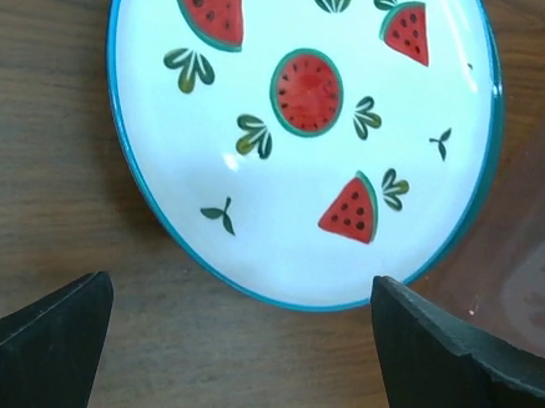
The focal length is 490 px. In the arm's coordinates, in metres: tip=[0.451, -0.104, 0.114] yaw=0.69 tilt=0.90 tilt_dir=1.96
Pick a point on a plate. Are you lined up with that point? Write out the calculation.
Plate: pixel (306, 82)
Spot straight below the gripper: (201, 268)
Error right in the picture ~ 0.052 m
Error up in the picture ~ 0.082 m
Picture right, in the arm's axes = (cos(yaw), sin(yaw)) = (cos(0.69), sin(0.69)) = (0.771, 0.637)
Picture up, in the arm's axes = (-sin(yaw), cos(yaw)) = (-0.637, 0.771)
Move = error right * picture right + error up * picture up = 0.052 * (0.771, 0.637) + 0.082 * (-0.637, 0.771) = (-0.012, 0.096) m
Target = tip + move = (0.451, -0.104) + (-0.012, 0.096) = (0.439, -0.008) m
Length of the move = sqrt((-0.012)**2 + 0.096**2) = 0.097 m
Lined up (within 0.02 m)? 0.097 >= 0.02, so no
